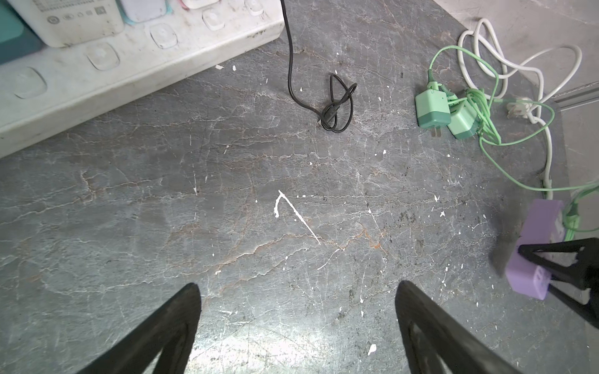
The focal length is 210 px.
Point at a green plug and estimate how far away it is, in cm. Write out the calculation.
Position in the image: (433, 116)
Edge pixels: (416, 107), (447, 102)
Size in pixels = √((447 - 416)² + (107 - 102)²) = 31 px
True size ≈ 4.4 cm
Depth = focal length × true size / size in pixels = 210 × 4.4 / 31 = 29.8 cm
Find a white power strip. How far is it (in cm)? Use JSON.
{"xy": [61, 86], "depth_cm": 13.1}
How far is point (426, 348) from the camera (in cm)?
7.9
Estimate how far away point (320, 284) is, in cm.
21.7
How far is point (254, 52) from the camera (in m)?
0.219
